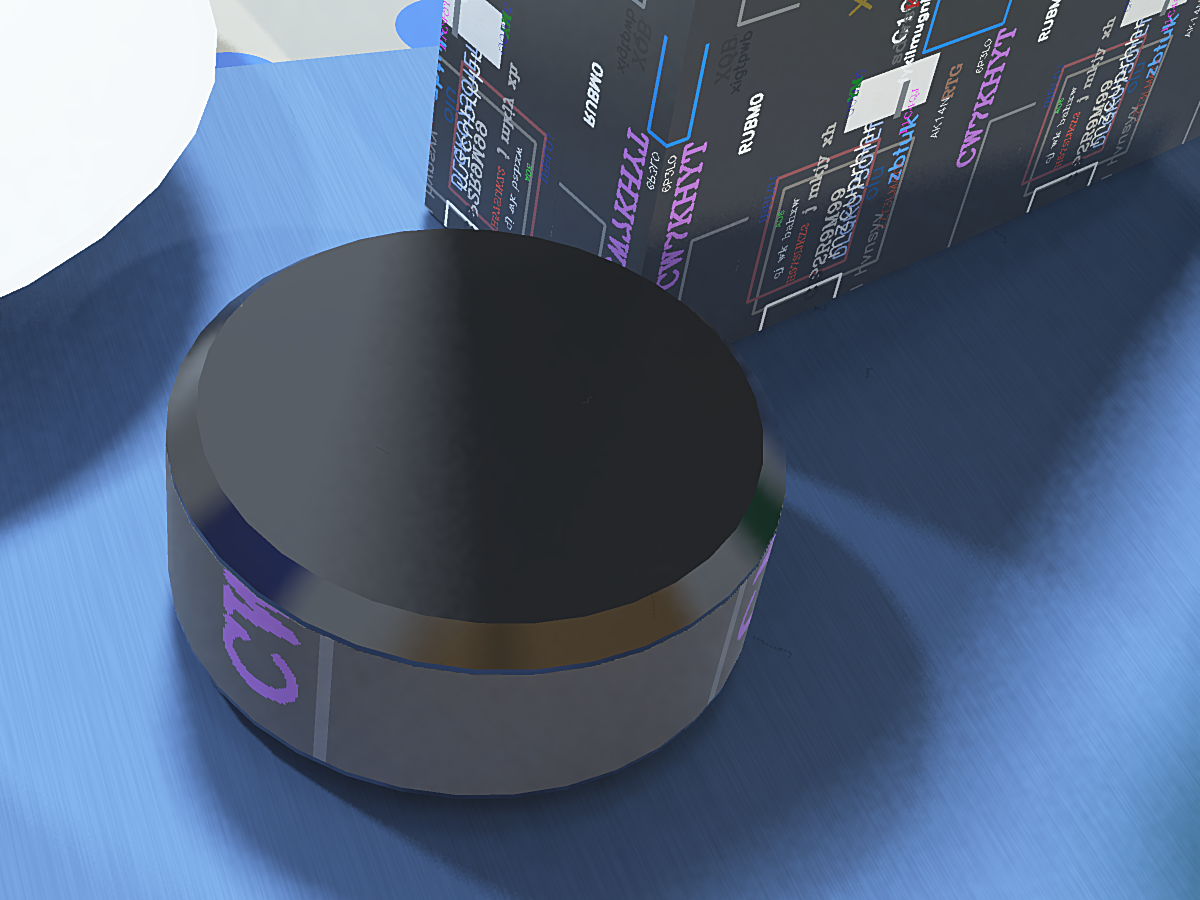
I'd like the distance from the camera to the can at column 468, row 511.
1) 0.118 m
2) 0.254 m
2)
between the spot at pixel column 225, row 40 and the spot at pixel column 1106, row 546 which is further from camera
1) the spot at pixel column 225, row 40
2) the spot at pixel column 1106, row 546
1)
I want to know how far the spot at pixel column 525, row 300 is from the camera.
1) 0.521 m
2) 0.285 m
2)
